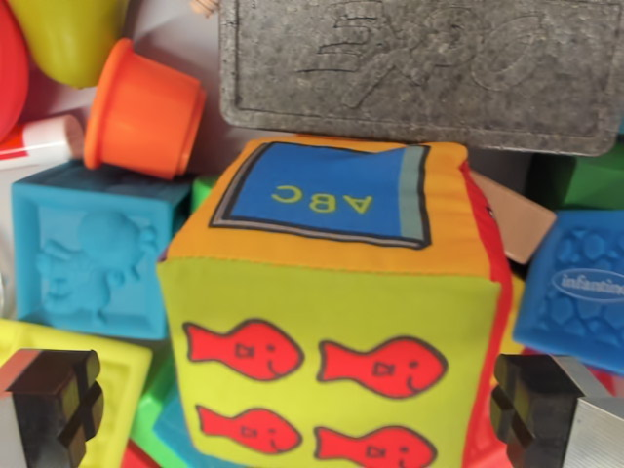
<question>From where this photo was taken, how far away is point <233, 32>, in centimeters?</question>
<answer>16.1cm</answer>
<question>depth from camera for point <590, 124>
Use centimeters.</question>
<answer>15.3cm</answer>
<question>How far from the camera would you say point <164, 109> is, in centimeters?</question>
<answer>17.8cm</answer>
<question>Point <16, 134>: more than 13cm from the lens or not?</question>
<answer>Yes</answer>
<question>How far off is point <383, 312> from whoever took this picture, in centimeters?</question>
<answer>10.9cm</answer>
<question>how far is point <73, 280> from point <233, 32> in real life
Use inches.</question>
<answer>4.1in</answer>
